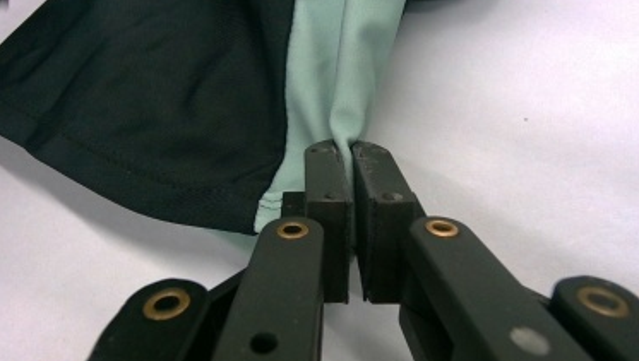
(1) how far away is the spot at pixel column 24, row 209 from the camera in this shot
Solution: It's 14.7 cm away.
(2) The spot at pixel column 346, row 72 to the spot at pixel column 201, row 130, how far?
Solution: 5.6 cm or so.
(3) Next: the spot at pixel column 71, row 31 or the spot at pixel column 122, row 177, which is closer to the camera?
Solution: Pretty sure it's the spot at pixel column 122, row 177.
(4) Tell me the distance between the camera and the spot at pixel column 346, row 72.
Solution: 11.1 cm from the camera.
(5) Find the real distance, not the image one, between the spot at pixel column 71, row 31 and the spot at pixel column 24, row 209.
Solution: Best guess: 8.5 cm.
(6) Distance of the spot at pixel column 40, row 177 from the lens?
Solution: 15.5 cm or so.
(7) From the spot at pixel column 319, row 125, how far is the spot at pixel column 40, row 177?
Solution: It comes to 12.4 cm.
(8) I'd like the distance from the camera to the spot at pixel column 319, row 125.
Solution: The depth is 11.6 cm.
